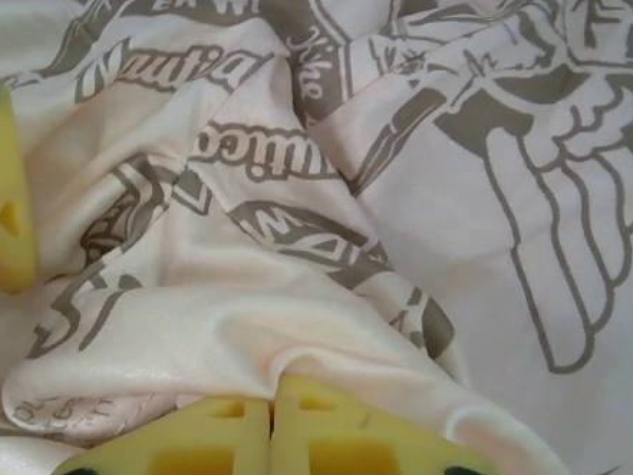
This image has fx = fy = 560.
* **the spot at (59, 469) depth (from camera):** 0.06 metres
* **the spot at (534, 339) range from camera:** 0.14 metres
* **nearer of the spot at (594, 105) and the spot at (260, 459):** The spot at (260, 459)
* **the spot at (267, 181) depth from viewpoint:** 0.12 metres
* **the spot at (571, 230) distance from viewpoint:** 0.14 metres
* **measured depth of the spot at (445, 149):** 0.15 metres
